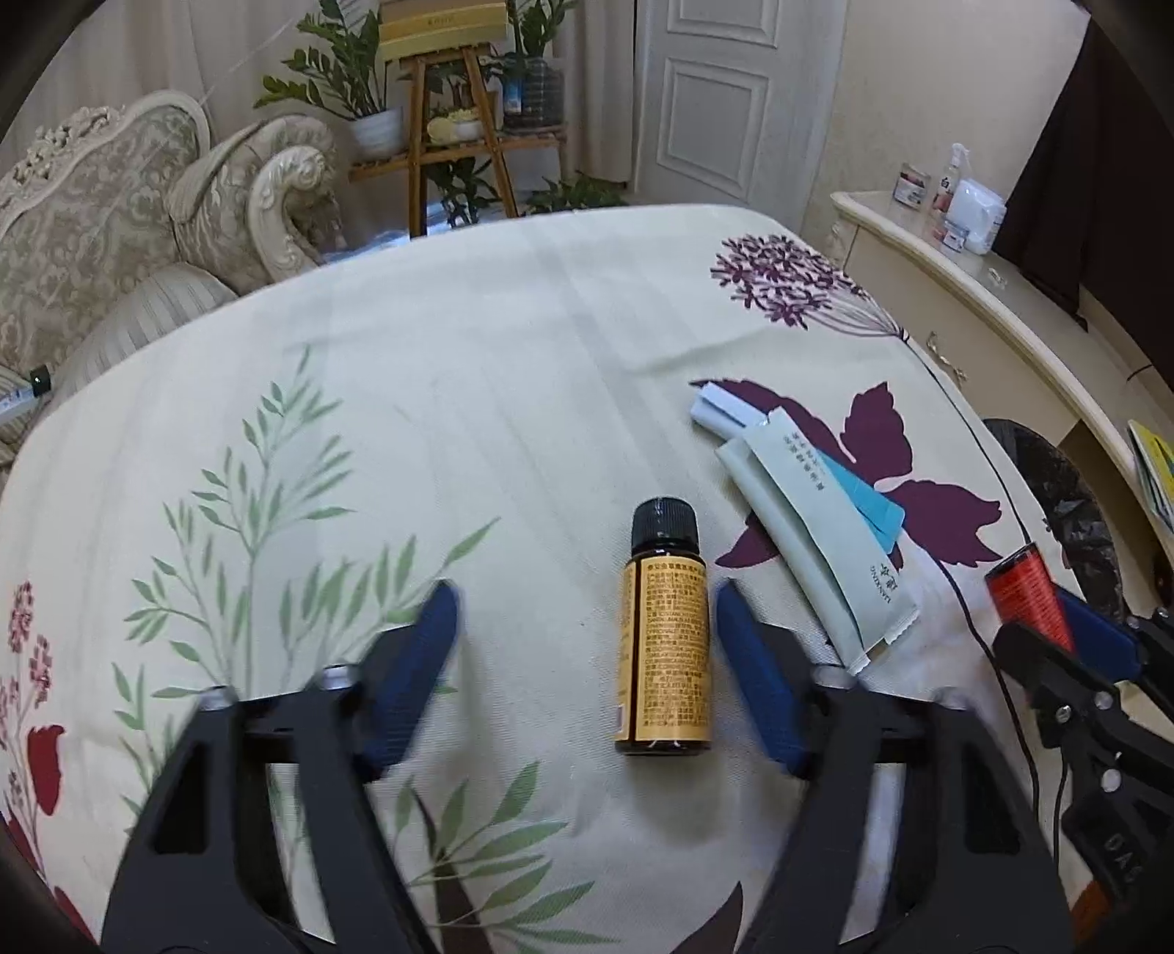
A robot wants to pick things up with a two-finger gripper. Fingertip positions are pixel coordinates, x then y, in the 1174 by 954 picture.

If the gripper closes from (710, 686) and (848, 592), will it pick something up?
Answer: No

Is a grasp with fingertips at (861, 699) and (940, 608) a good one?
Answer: No

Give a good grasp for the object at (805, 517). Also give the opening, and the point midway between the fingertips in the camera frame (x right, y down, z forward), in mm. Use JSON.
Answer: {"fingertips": [[761, 578], [864, 500]], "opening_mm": 56, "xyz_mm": [77, 21, 137]}

